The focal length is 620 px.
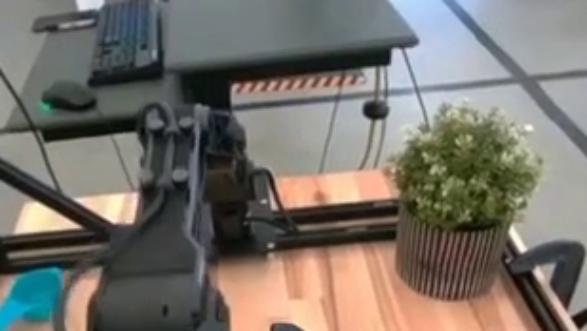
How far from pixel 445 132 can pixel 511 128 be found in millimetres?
76

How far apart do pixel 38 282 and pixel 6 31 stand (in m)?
3.686

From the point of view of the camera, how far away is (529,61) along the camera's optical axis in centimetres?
358.5

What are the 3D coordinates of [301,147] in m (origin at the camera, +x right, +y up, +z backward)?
(0.024, 0.077, -2.879)

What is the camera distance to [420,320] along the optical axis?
2.599 feet

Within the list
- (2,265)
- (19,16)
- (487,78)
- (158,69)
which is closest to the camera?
(2,265)

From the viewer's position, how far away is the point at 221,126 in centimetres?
53.3

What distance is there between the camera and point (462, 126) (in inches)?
29.48

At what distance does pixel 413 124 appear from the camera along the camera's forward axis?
10.055 feet

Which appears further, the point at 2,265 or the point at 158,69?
the point at 158,69

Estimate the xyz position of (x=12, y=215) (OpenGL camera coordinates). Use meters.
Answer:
(-0.483, -0.084, -0.998)

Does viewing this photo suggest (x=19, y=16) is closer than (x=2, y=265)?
No

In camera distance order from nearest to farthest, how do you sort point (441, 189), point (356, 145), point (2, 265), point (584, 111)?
1. point (441, 189)
2. point (2, 265)
3. point (356, 145)
4. point (584, 111)

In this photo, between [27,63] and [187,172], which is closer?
[187,172]

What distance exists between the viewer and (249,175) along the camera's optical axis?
0.850 m

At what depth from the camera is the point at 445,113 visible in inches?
30.28

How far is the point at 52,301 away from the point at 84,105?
0.494 meters

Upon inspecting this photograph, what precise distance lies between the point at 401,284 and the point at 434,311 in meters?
0.059

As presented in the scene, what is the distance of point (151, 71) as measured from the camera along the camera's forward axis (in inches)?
49.80

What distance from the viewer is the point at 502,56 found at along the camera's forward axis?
367.2 cm

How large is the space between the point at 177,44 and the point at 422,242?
2.143 ft

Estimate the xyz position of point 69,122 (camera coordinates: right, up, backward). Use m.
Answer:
(-0.427, 0.083, -1.140)

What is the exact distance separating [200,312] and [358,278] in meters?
0.549
